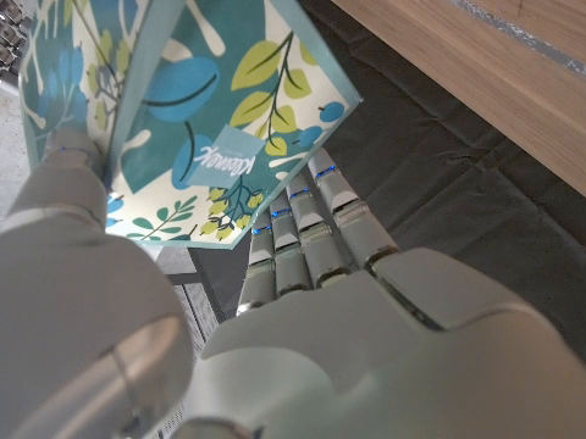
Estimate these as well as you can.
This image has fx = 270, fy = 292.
Range to the surface at [488, 253]? -> Looks like 0.510 meters.
The surface at [420, 31] to the surface at [488, 253], how far? -> The distance is about 0.378 meters.
Could you check if the surface at [404, 143] is closer to the camera than 0.9 meters? -> Yes.
Distance of the surface at [220, 259] from the lens? -> Looks like 0.875 meters.
